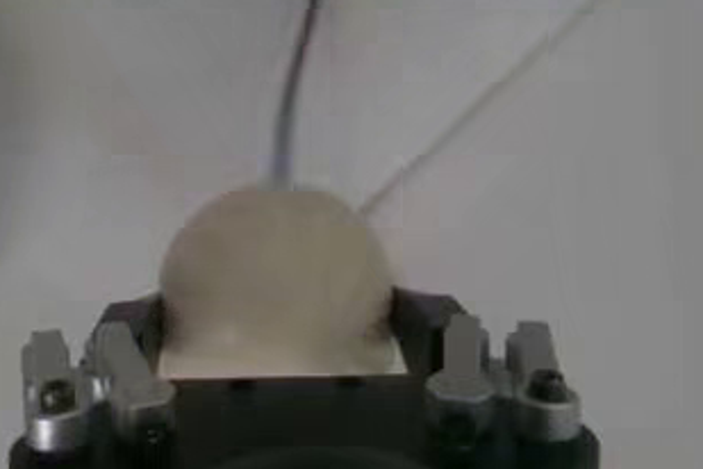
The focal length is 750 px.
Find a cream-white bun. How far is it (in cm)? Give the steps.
Position in the image: (274, 274)
Edge pixels: (160, 283), (394, 283)
Apparent size = 394 - 160 = 234 px
True size: about 7.5 cm
Distance = focal length * true size / apparent size = 750 * 7.5 / 234 = 24.0 cm
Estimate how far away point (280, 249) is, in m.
0.235
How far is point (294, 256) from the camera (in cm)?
23.5
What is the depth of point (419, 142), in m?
0.586
